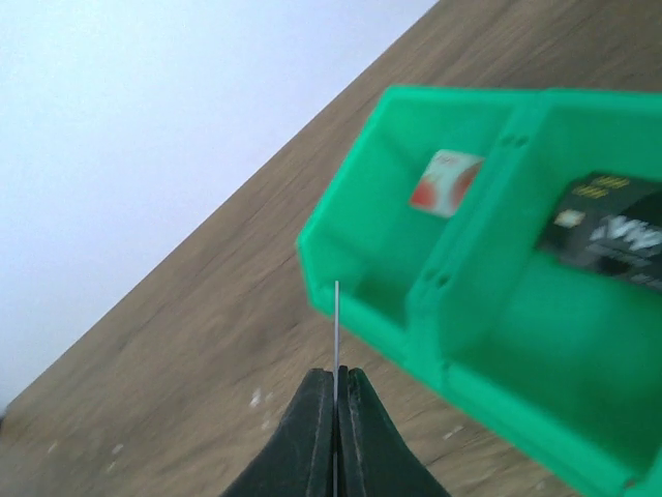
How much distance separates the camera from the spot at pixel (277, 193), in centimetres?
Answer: 48.8 centimetres
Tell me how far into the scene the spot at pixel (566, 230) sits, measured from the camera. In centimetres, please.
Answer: 24.8 centimetres
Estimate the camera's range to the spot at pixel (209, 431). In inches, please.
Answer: 15.5 inches
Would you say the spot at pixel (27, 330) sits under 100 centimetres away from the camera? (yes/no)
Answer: yes
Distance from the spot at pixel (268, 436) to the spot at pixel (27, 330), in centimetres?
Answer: 51.0 centimetres
